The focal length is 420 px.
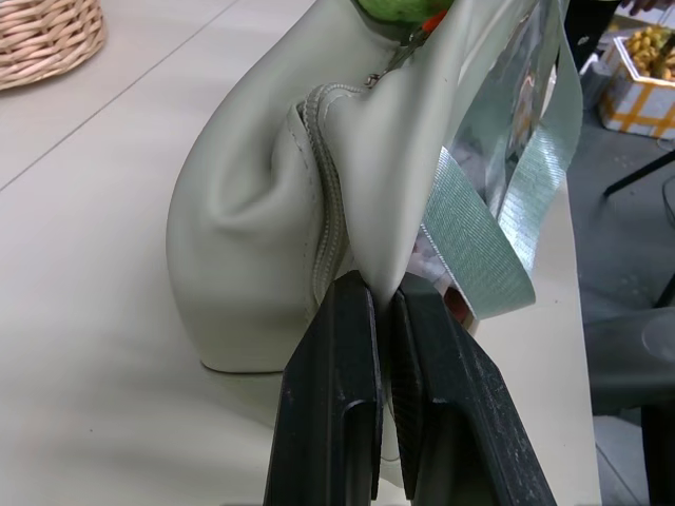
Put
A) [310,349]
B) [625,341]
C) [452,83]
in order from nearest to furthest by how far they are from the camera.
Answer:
[310,349], [452,83], [625,341]

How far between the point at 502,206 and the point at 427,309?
0.10m

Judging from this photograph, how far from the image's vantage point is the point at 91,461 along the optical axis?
176mm

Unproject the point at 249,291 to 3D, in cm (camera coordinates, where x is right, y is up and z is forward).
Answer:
(-2.4, -1.0, 11.3)

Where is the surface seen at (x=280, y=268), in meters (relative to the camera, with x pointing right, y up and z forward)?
(-0.015, -0.003, 0.111)

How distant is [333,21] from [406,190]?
8.5 cm

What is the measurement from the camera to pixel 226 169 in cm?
11.3

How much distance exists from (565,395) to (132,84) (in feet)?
1.33

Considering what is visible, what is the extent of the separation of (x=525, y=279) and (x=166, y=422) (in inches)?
6.45

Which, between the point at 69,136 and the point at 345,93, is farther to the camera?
the point at 69,136

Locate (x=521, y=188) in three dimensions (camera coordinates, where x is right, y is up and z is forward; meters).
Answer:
(0.075, 0.028, 0.169)

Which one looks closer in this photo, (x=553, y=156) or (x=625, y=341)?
(x=553, y=156)

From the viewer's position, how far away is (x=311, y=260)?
0.11m

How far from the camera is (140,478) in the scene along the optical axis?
0.567ft

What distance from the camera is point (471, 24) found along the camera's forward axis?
113 mm

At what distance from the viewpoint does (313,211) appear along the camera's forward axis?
0.342 ft

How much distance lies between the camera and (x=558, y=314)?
249mm

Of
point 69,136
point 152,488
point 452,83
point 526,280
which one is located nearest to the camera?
point 452,83

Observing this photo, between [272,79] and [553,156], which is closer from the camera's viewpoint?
[272,79]

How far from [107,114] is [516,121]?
0.32 m

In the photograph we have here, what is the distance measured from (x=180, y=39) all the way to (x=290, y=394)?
47.0cm

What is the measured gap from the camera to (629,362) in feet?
1.35

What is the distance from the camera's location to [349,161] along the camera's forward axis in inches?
3.67
